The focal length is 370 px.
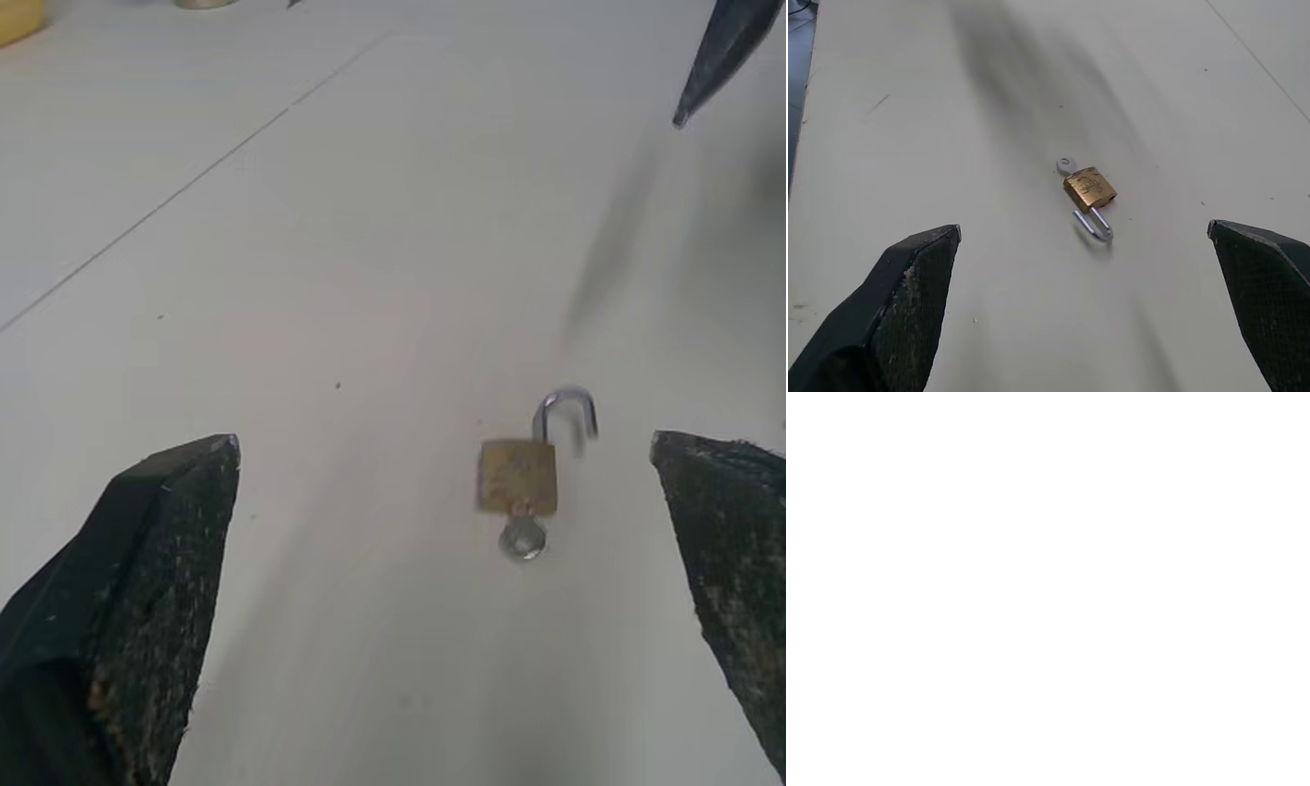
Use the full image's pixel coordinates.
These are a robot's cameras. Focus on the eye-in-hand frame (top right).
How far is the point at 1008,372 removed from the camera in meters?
0.144

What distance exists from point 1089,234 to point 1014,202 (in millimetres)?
47

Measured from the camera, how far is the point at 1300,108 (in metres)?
0.322

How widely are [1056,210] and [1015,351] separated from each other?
8.5 centimetres

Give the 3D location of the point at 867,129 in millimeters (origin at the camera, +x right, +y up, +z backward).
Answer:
(-111, 40, -222)

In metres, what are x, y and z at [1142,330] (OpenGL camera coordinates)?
(0.047, -0.067, -0.180)

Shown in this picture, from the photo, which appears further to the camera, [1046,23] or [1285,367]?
[1046,23]

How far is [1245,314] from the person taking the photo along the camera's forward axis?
0.085 metres

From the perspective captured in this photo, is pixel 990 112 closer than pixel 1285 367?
No

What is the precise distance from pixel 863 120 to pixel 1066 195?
5.28 inches

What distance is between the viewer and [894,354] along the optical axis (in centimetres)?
6.3

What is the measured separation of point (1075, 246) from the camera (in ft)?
0.661

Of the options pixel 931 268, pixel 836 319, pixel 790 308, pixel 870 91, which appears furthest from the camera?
pixel 870 91

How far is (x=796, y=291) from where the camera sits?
0.166 metres

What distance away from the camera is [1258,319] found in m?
0.079

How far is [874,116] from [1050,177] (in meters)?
0.118

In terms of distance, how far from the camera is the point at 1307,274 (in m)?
0.067
